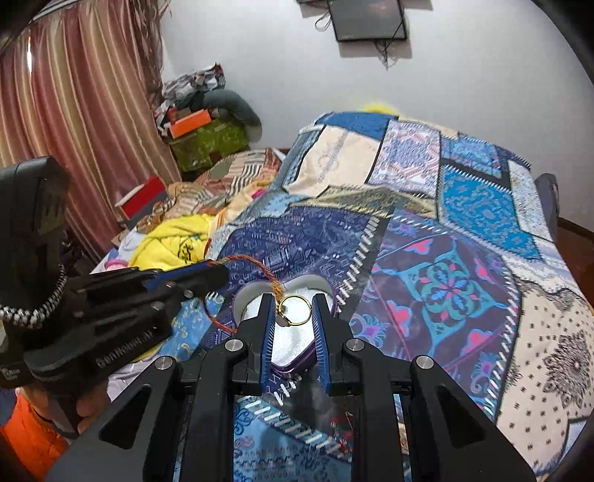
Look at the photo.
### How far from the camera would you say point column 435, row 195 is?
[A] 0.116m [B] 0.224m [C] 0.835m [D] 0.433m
[D] 0.433m

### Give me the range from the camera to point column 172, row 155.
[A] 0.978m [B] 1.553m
[B] 1.553m

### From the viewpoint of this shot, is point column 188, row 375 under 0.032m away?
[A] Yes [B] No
[B] No

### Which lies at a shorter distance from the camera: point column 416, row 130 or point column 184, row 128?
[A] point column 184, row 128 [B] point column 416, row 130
[B] point column 416, row 130

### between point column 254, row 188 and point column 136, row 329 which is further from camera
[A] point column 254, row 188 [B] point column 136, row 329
[A] point column 254, row 188

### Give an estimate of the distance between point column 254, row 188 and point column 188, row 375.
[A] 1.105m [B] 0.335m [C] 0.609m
[C] 0.609m

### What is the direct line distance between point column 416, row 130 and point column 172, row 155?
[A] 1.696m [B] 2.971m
[A] 1.696m

